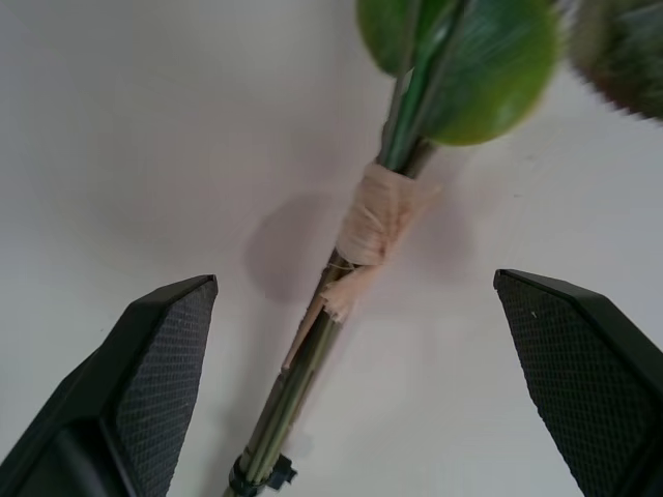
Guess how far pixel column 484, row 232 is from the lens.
10.4 cm
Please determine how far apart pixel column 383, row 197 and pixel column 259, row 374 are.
7.3 cm
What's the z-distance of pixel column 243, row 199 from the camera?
11.2 cm
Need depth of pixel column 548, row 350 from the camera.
8.0 cm
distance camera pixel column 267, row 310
12.1 cm
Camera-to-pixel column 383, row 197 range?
8.5 cm
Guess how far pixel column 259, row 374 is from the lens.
12.7 cm
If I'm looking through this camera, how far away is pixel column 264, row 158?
10.8 cm
